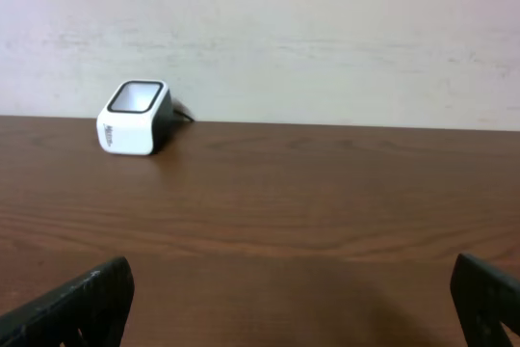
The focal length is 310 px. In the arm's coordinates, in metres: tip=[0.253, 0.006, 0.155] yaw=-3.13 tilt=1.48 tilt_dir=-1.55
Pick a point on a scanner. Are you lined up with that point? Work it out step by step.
Scanner: pixel (133, 118)
Spot straight below the gripper: below the image
Gap right in the image ≈ -0.235 m
Gap up in the image ≈ 0.374 m
Image right, in the arm's axes = (cos(yaw), sin(yaw)) = (cos(-3.13), sin(-3.13)) = (-1.000, -0.012)
Image up, in the arm's axes = (-sin(yaw), cos(yaw)) = (0.012, -1.000)
Move = gap right × image right + gap up × image up = -0.235 × (-1.000, -0.012) + 0.374 × (0.012, -1.000) = (0.239, -0.371) m
New position = tip + move = (0.253, 0.006) + (0.239, -0.371) = (0.492, -0.365) m
Length of the move = √(0.239² + (-0.371)²) = 0.441 m
Lined up (within 0.02 m)? 0.441 ≥ 0.02, so no
